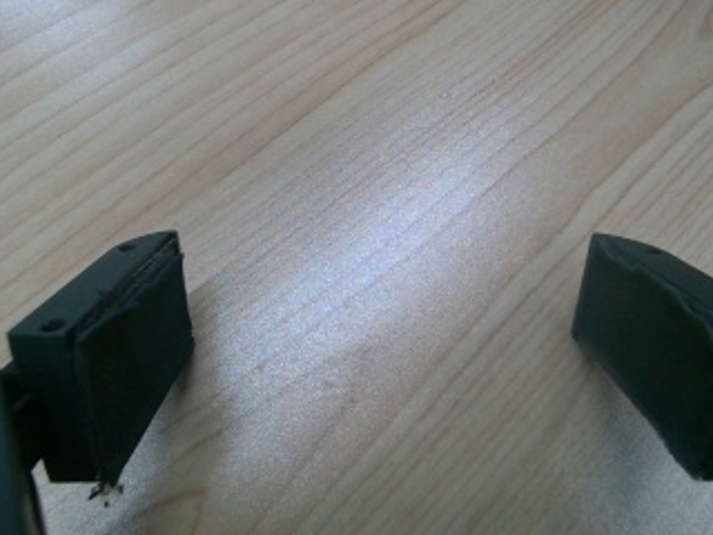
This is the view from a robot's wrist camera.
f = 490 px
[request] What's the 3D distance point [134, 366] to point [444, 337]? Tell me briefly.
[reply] The real-world distance between point [134, 366] and point [444, 337] is approximately 62 mm.
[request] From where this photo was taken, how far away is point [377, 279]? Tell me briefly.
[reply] In camera coordinates, point [377, 279] has a depth of 108 mm.
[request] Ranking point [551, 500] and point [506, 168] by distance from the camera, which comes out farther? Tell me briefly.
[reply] For point [551, 500] versus point [506, 168], the deeper object is point [506, 168].
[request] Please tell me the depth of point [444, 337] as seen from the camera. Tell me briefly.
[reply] Point [444, 337] is at a depth of 103 mm.
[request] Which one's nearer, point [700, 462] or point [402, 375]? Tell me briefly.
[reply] Of point [700, 462] and point [402, 375], the lower depth value goes to point [700, 462].
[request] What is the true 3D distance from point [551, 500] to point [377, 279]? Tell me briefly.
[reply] The Euclidean distance from point [551, 500] to point [377, 279] measures 55 mm.
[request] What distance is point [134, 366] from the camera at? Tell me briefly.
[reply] The depth of point [134, 366] is 64 mm.
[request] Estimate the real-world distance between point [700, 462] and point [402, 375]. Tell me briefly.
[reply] distance from point [700, 462] to point [402, 375] is roughly 55 mm
